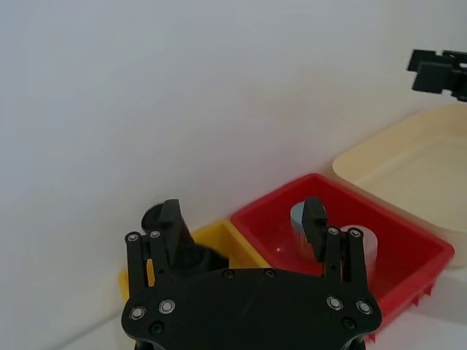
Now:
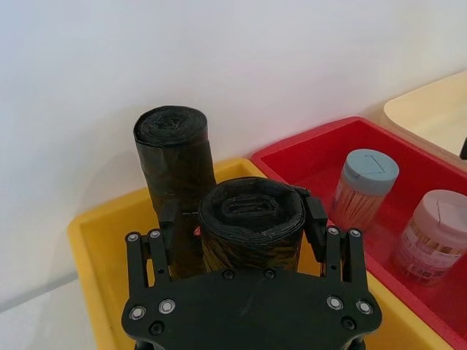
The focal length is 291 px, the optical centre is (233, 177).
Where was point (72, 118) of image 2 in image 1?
[111, 219]
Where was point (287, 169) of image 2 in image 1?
[262, 221]
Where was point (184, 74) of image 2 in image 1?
[170, 181]
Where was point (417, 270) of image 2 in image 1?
hidden
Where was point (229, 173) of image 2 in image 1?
[215, 232]
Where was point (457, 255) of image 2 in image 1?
hidden
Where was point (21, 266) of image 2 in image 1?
[92, 305]
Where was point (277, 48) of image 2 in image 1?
[229, 150]
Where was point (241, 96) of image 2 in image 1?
[211, 183]
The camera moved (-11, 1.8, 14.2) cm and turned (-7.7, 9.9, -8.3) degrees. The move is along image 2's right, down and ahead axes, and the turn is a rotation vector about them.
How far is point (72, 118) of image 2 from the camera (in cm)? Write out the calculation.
In image 1: (111, 219)
Lens distortion: small
With the camera's turn undone = (111, 219) rotated by (7.7, -9.9, 8.3) degrees = (45, 158)
Parallax in y = 158 - 118 = 40 px
Pixels from centre = 158 - 177 = -19 px
Depth = (focal length * move down - pixels from centre * move ahead) / parallax = (291 * 1.8 - (-19) * 14.2) / 40 = (523.8 - (-269.8)) / 40 = 793.6 / 40 = 19.8 cm
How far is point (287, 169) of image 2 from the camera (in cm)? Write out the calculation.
In image 1: (262, 221)
Lens distortion: small
With the camera's turn undone = (262, 221) rotated by (7.7, -9.9, 8.3) degrees = (208, 182)
Parallax in x = 208 - 287 = -79 px
Pixels from centre = 208 - 233 = -25 px
Depth = (focal length * move right - pixels from centre * move ahead) / parallax = (291 * (-11) - (-25) * 14.2) / (-79) = (-3201 - (-355)) / (-79) = -2846 / (-79) = 36.0 cm
